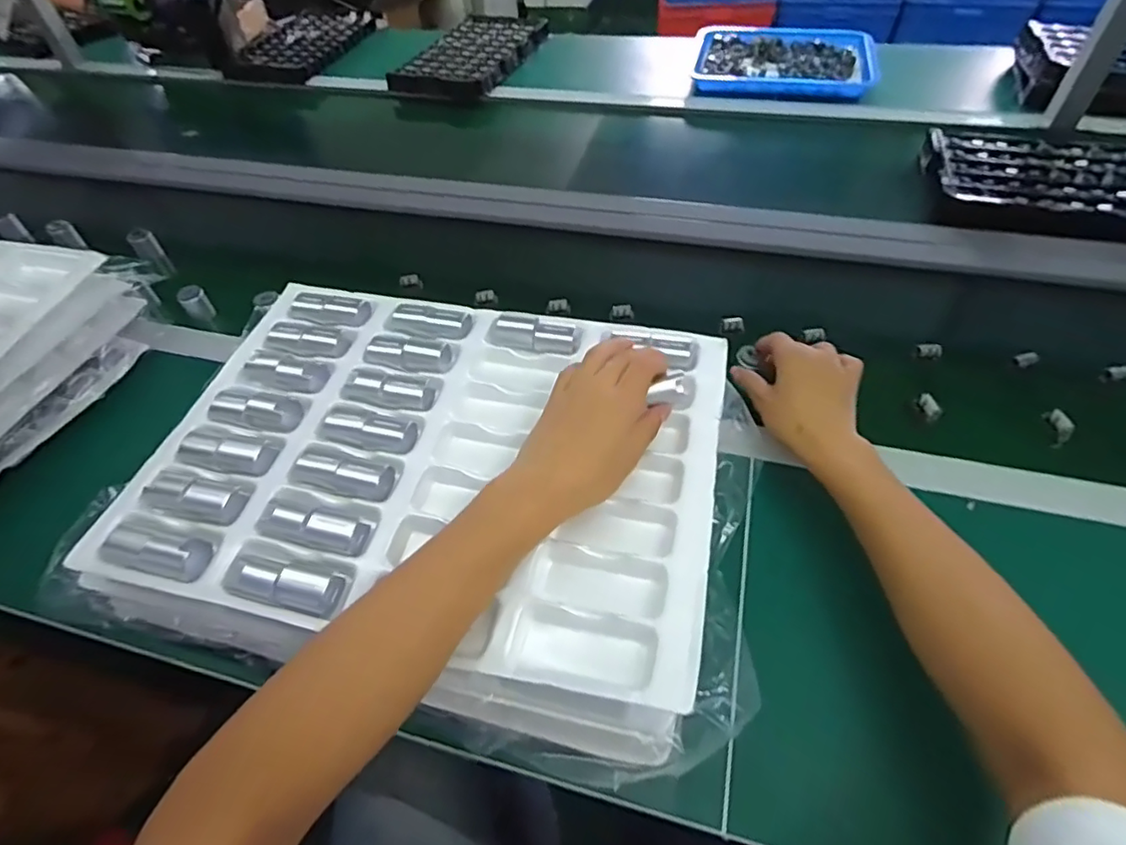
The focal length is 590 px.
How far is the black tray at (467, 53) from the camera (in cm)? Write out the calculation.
Edge pixels: (387, 88), (547, 23)
Actual span ≈ 36.7 cm
Apparent span = √((547 - 387)² + (88 - 23)²) = 173 px
Distance = focal length × actual span / apparent span = 590 × 36.7 / 173 = 125.2 cm
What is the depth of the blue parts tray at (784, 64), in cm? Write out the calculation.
Edge pixels: (695, 61), (877, 67)
Actual span ≈ 35.0 cm
Apparent span = √((877 - 695)² + (67 - 61)²) = 182 px
Distance = focal length × actual span / apparent span = 590 × 35.0 / 182 = 113.5 cm
